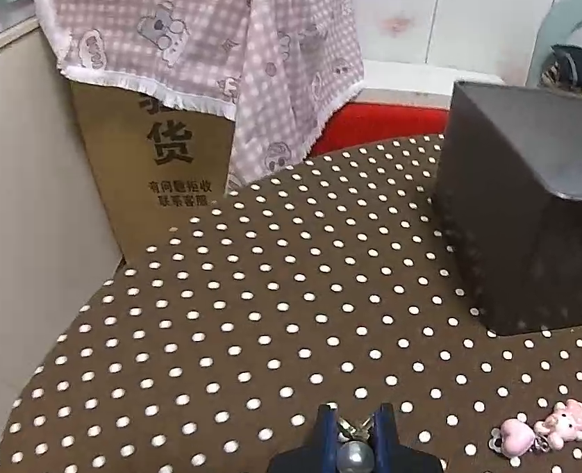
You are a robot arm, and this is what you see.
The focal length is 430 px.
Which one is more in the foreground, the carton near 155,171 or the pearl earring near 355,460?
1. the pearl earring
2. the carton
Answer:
1
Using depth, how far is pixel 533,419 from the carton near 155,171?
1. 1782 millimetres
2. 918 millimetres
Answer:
2
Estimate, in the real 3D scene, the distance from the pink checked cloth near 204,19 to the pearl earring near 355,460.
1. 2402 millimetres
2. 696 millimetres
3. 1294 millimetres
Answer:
2
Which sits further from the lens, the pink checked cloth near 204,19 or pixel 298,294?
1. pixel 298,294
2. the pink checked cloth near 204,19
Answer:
2
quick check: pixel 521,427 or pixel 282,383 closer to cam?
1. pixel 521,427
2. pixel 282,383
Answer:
1
